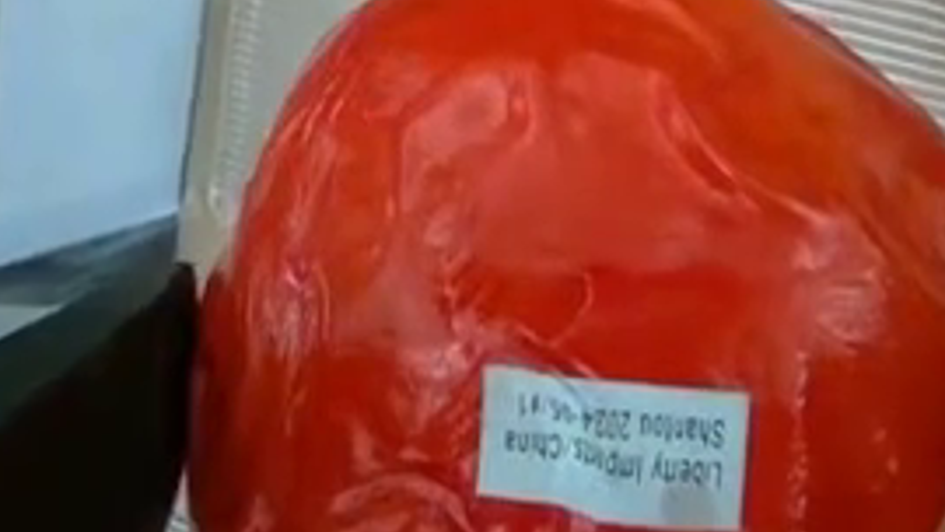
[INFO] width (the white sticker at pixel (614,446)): 1 cm.
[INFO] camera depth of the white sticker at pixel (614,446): 8 cm.
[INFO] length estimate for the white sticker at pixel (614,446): 2 cm.
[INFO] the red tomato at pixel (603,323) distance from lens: 8 cm.
